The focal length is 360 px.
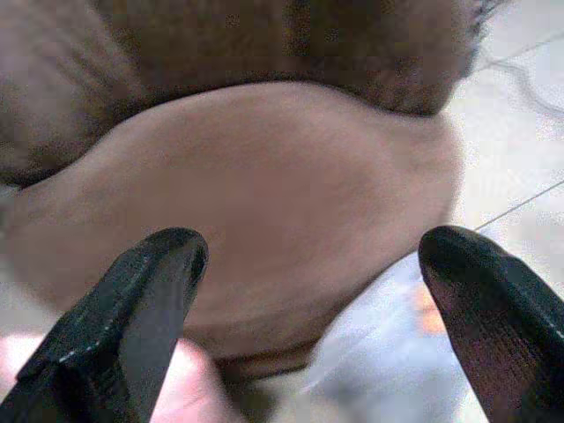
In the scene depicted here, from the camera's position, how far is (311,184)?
0.514 meters

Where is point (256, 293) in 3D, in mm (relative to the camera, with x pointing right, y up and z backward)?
(-35, -102, -450)

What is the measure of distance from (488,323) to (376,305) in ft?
1.185

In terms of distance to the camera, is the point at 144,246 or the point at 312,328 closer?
the point at 144,246

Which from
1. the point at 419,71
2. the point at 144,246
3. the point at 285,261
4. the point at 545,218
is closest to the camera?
the point at 144,246

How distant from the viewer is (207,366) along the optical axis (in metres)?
0.414

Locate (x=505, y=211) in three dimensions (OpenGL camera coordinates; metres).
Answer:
(0.586, 0.000, -0.946)

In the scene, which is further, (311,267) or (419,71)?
(419,71)

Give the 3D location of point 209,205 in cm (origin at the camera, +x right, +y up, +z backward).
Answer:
(-10.5, 0.8, -49.8)

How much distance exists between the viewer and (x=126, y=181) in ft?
1.802

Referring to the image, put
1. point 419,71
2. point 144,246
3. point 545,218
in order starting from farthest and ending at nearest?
1. point 545,218
2. point 419,71
3. point 144,246

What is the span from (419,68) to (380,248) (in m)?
0.313

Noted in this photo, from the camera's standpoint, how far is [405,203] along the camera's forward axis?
0.511m

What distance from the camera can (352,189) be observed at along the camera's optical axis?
0.510 meters

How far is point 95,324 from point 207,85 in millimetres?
788

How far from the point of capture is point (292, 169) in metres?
0.533

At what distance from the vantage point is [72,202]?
21.45 inches

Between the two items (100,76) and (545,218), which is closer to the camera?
(100,76)

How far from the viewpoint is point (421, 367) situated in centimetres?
38.8

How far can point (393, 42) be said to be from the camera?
1.878 feet

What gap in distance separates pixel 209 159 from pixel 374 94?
0.328m

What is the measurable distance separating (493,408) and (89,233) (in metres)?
0.530

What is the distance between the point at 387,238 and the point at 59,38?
24.71 inches
